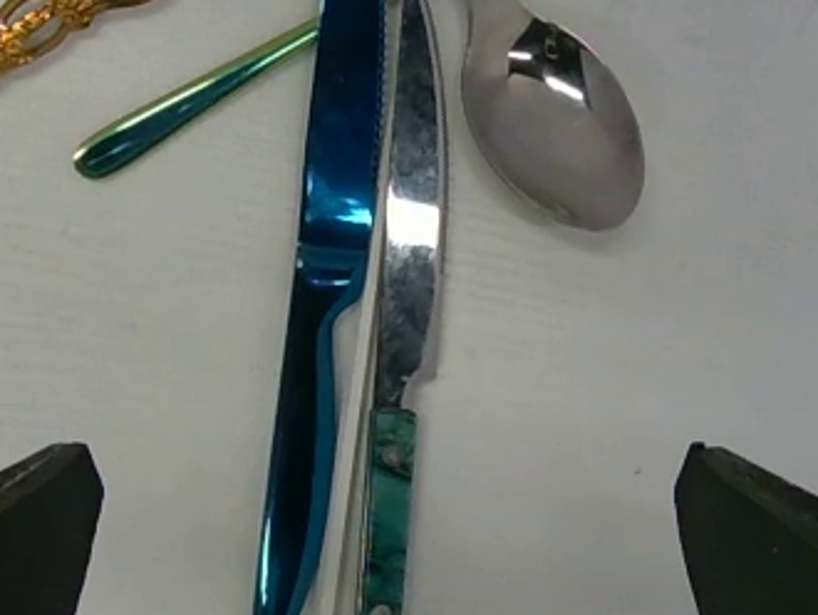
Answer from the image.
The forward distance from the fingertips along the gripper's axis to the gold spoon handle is 0.134 m.
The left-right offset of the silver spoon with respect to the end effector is 0.043 m to the right.
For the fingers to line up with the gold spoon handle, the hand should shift 0.088 m to the left.
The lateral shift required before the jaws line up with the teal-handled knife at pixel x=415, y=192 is 0.008 m to the right.
